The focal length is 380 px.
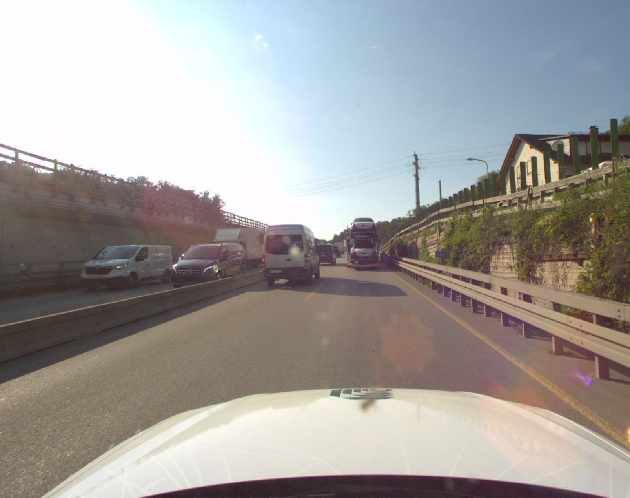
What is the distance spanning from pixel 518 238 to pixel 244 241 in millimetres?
25042

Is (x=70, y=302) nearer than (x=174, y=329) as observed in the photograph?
No

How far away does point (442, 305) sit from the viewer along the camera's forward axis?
9.49m

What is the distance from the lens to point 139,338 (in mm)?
7147

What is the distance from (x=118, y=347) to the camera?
252 inches

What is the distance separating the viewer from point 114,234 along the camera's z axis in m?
26.8

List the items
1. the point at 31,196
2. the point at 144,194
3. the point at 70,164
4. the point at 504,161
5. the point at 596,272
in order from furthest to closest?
1. the point at 504,161
2. the point at 144,194
3. the point at 70,164
4. the point at 31,196
5. the point at 596,272

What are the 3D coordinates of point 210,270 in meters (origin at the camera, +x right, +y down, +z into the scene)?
(-4.26, 0.90, 16.56)

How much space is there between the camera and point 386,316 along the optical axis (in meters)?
8.35

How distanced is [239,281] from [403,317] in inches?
380

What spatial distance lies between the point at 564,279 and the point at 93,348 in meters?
8.80

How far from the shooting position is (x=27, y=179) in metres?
19.2

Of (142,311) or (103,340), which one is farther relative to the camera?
(142,311)

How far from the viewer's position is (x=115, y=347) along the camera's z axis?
255 inches

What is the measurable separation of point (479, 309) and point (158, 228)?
92.4 feet

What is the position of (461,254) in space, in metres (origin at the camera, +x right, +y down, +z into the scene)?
(5.40, 0.19, 13.38)

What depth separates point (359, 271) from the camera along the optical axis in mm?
24626

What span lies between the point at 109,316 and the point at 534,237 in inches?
363

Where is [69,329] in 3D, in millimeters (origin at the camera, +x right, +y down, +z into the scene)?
(-4201, 1374, 7171)

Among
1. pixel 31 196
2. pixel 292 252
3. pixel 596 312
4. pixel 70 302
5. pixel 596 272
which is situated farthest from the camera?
pixel 31 196

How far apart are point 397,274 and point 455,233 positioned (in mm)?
6970

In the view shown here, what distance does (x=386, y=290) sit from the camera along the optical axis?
1339cm

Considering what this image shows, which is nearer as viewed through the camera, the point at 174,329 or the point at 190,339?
the point at 190,339
